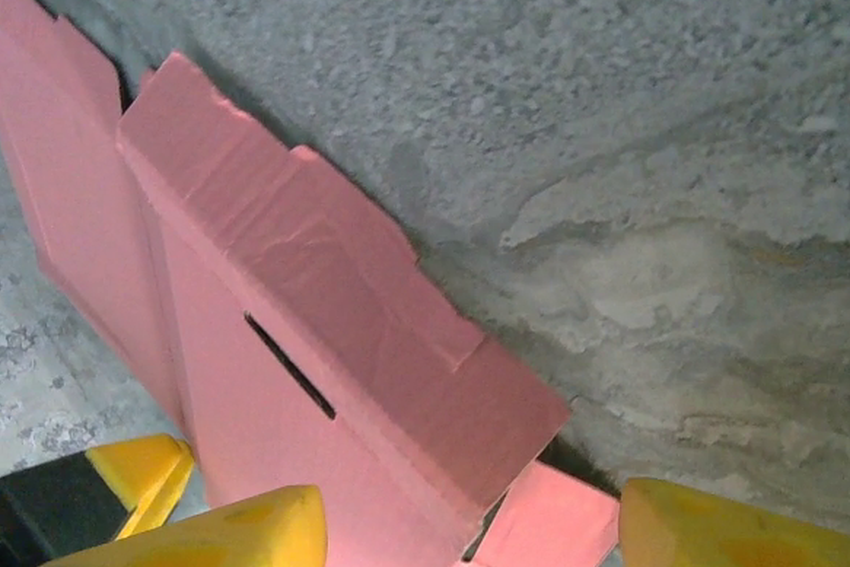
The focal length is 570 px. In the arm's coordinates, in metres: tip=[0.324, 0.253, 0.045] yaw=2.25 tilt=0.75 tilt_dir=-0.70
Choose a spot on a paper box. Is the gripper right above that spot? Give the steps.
Paper box: at (334, 373)
Going straight down, the gripper lands at: (546, 438)
Offset right in the image ~ -0.042 m
Offset up in the image ~ 0.003 m
Image right, in the arm's axes = (cos(yaw), sin(yaw)) = (cos(2.25), sin(2.25)) = (-0.628, 0.778)
Image up, in the arm's axes = (-sin(yaw), cos(yaw)) = (-0.778, -0.628)
Move = offset right * image right + offset up * image up = -0.042 * (-0.628, 0.778) + 0.003 * (-0.778, -0.628) = (0.024, -0.035) m
Goal = tip + move = (0.324, 0.253) + (0.024, -0.035) = (0.348, 0.218) m
Distance to move = sqrt(0.024**2 + (-0.035)**2) = 0.042 m
Lined up (within 0.02 m)? 0.042 >= 0.02, so no
